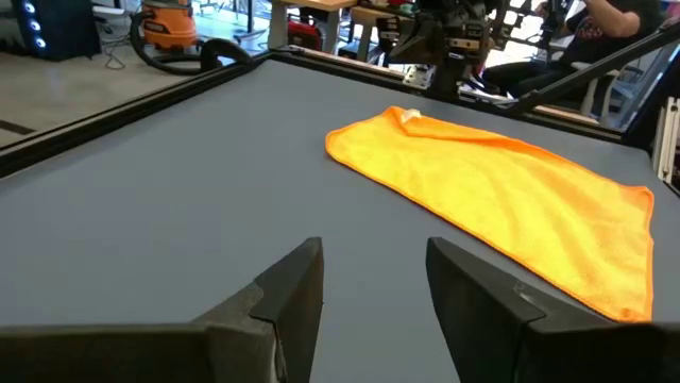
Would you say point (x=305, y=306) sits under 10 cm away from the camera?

Yes

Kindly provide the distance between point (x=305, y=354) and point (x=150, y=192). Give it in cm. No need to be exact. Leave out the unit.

30

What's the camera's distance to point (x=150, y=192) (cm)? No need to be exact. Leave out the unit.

32

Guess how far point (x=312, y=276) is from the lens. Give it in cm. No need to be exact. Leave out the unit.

9

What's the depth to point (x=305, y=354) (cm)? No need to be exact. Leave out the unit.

8

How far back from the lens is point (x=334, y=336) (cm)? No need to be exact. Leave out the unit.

22

